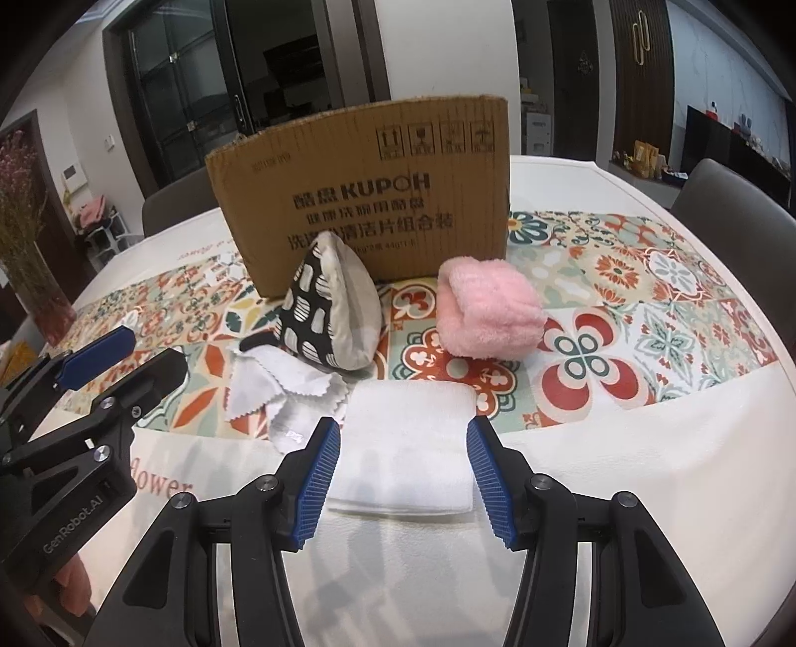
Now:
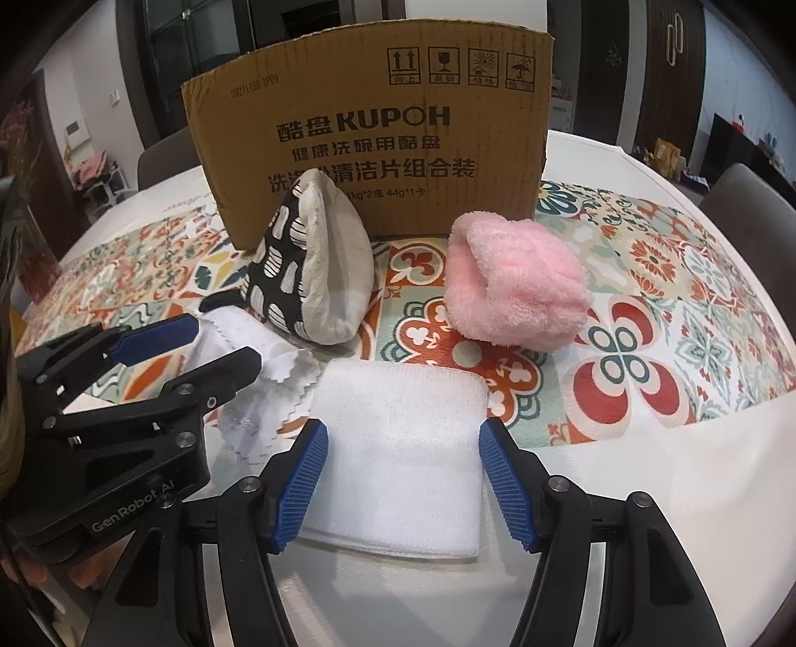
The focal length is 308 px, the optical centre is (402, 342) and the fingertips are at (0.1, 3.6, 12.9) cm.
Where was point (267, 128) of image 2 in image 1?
[284, 197]
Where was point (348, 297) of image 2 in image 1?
[364, 333]
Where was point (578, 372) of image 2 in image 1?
[546, 373]
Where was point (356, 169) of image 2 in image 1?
[360, 228]
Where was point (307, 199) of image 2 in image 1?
[327, 260]
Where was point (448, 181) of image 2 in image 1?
[433, 232]
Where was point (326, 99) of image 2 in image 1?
[331, 173]
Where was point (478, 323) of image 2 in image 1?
[460, 344]
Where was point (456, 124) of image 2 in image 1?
[435, 186]
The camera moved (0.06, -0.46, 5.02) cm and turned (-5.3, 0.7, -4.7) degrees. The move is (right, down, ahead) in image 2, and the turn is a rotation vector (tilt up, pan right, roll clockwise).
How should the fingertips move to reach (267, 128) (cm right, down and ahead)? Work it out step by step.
In image 1: (284, 197)
Lens distortion: too large to triangulate
Depth by eye ≈ 14.0 cm
Right of the camera ≈ -8.2 cm
Down from the camera ≈ -13.1 cm
From the fingertips = (right, down, depth) - fingertips = (-8.2, -13.1, 14.0) - (0.1, 3.6, 12.9) = (-8.3, -16.7, 1.1) cm
Between the fingers? no
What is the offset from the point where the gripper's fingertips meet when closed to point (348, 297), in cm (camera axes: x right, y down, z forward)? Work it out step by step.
In image 1: (364, 333)
Lens distortion: small
Without the rotation = (364, 333) rotated by (5.3, -0.7, 4.7) degrees = (362, 301)
Disparity in x = 362 - 348 = 14 px
Pixels from centre = 362 - 402 = -40 px
Depth = (focal length · move right - pixels from centre · move ahead) / disparity = (308 · 0.06 - (-40) · 5.02) / 14 = (18.48 - (-200.8)) / 14 = 219.28 / 14 = 15.7 cm
Right of the camera = (x - centre x) · depth / focal length = (348 - 402) · 15.7 / 308 = -2.8 cm
Down from the camera = (y - centre y) · depth / focal length = (297 - 342) · 15.7 / 308 = -2.3 cm
From the fingertips = (right, down, depth) - fingertips = (-2.8, -2.3, 15.7) - (0.1, 3.6, 12.9) = (-2.9, -5.9, 2.8) cm
Between the fingers? no
